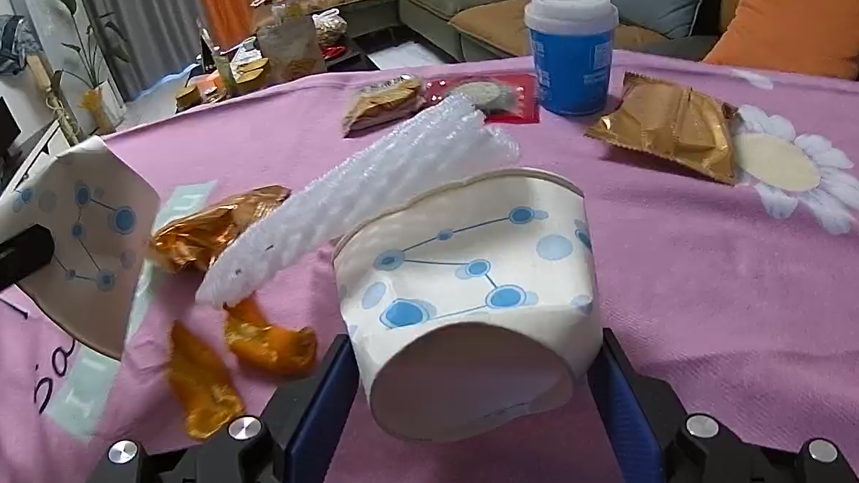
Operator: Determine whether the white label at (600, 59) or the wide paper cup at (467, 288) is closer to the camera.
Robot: wide paper cup
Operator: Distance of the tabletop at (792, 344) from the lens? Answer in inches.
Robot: 5.6
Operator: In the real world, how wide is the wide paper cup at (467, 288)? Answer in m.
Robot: 0.061
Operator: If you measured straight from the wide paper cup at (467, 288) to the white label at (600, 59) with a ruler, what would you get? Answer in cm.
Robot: 21.0
